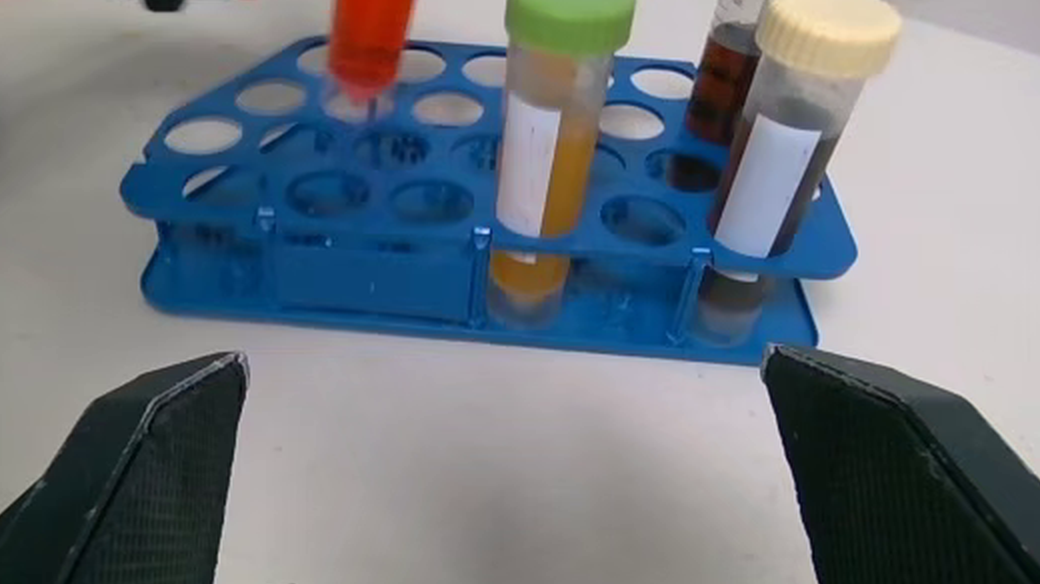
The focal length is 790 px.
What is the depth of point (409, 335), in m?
0.277
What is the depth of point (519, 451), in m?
0.244
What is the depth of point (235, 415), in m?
0.095
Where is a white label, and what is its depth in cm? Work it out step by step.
Position in the image: (777, 151)
Opposite edges: (734, 176), (793, 197)
Apparent size = √((793 − 734)² + (197 − 176)²) = 63 px
Real size ≈ 1.7 cm
Distance = focal length × real size / apparent size = 790 × 1.7 / 63 = 21.3 cm
